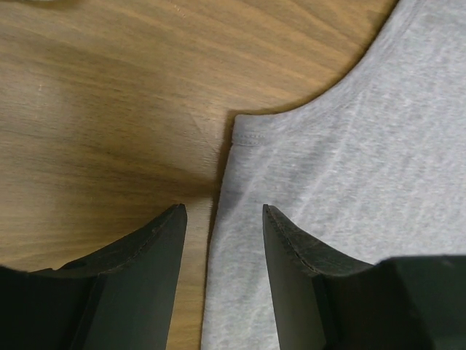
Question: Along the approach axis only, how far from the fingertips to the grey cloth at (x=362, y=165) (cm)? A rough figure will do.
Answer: 5 cm.

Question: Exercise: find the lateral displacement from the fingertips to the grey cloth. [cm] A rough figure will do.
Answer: 10 cm right.

